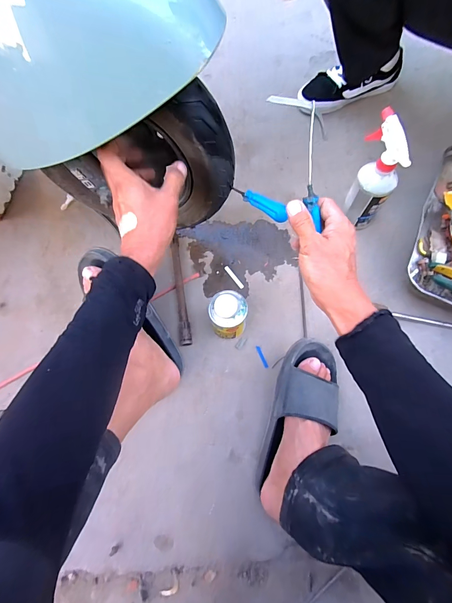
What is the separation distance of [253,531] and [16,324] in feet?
1.87

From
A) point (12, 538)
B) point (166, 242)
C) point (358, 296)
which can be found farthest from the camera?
point (166, 242)

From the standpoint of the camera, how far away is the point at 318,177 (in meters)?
0.69

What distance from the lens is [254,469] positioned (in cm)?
51.5

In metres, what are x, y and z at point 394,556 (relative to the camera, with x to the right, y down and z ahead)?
(0.168, 0.253, 0.305)

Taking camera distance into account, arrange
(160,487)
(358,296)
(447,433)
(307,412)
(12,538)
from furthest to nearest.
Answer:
(160,487) → (307,412) → (358,296) → (447,433) → (12,538)

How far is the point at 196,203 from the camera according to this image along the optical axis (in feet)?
1.65

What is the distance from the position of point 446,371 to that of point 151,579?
599 millimetres

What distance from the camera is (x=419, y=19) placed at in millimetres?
537

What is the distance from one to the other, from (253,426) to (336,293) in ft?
1.03

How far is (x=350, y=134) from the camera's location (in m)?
0.71

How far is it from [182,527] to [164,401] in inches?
7.73

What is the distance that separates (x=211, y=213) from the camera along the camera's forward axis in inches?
20.41

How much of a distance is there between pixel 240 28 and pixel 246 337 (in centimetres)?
88.7

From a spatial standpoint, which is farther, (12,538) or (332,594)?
(332,594)

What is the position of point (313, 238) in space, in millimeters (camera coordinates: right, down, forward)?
(100, -72, 350)

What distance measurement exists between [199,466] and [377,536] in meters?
0.28

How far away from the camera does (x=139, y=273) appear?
1.116 feet

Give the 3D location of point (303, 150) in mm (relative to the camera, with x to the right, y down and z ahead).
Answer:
(178, -344, 702)

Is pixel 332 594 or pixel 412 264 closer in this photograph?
pixel 332 594

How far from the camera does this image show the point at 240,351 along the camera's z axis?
577 mm

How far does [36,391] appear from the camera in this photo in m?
0.27

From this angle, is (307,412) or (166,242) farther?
(307,412)
